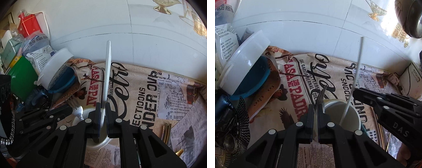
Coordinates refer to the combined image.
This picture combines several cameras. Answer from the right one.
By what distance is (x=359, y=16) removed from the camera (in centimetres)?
20.0

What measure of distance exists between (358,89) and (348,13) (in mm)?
234

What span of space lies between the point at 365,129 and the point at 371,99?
192 millimetres

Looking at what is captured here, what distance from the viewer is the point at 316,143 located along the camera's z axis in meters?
0.182

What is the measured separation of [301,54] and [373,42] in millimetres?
283

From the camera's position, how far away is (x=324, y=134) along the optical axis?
2.72 inches

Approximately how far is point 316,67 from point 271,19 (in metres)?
0.239

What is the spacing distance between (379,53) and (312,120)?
16.10 inches

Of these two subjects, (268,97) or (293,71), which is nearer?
(268,97)

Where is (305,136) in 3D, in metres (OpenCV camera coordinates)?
(-0.011, 0.046, 0.067)

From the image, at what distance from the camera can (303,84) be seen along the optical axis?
0.917 feet

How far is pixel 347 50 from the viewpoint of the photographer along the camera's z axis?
30.8cm

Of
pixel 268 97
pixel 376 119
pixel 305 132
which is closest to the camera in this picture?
pixel 305 132

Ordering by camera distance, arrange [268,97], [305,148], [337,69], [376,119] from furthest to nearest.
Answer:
[337,69]
[376,119]
[268,97]
[305,148]

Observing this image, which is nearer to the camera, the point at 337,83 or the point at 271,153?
the point at 271,153

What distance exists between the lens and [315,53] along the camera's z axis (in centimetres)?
27.8

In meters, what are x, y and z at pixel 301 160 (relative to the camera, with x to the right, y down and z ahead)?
(-0.038, 0.178, 0.148)

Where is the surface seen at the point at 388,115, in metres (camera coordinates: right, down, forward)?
(0.059, 0.026, 0.055)

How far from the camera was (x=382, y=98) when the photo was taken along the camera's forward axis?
4.02 inches

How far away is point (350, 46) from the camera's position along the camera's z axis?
0.295 m

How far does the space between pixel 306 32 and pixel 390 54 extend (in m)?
0.401

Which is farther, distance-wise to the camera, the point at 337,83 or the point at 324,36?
the point at 337,83

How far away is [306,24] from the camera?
22.0 centimetres
